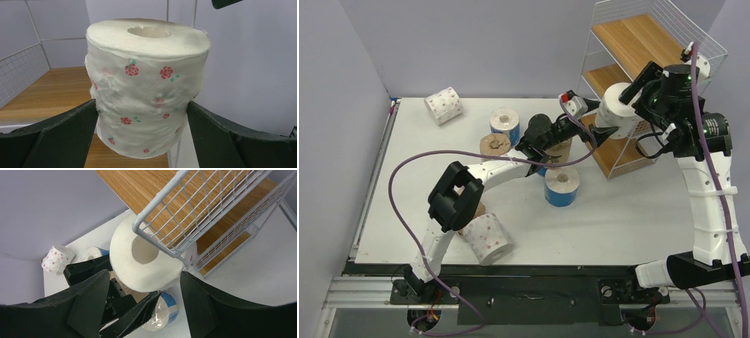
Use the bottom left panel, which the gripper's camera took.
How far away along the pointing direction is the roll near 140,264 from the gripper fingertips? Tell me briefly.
About 3.1 cm.
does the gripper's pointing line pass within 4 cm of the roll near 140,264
yes
